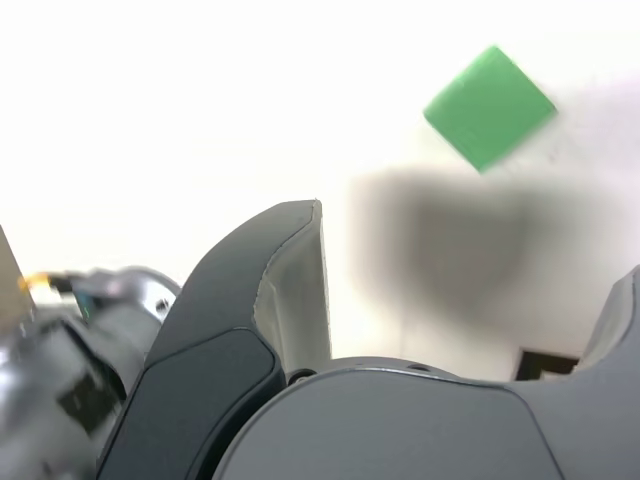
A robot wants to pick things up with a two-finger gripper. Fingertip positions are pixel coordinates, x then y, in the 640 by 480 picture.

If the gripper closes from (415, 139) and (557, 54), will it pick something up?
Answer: Yes

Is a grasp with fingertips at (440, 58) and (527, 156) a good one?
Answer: Yes

